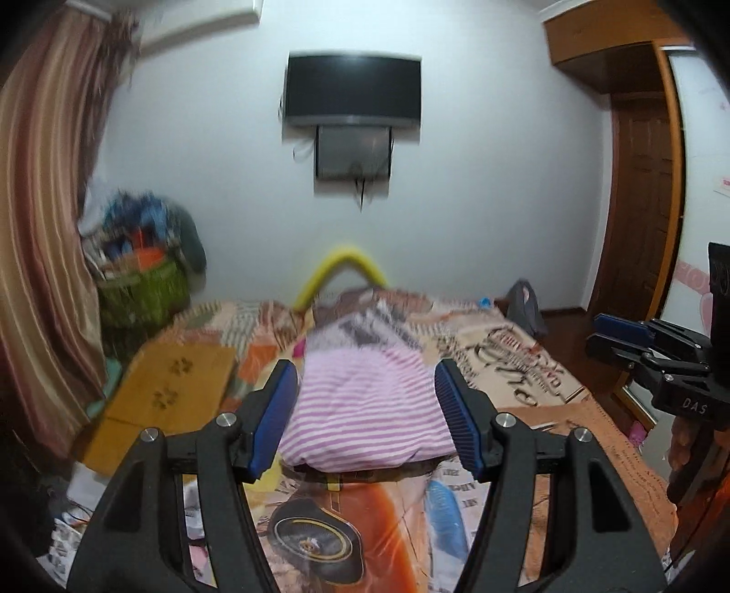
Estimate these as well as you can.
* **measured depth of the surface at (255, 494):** 34.1 centimeters
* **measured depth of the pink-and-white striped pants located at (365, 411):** 47.3 centimeters
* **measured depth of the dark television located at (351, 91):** 120.1 centimeters
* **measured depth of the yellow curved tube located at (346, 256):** 163.2 centimeters
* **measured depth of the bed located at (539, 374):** 58.4 centimeters
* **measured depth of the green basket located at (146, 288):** 109.6 centimeters
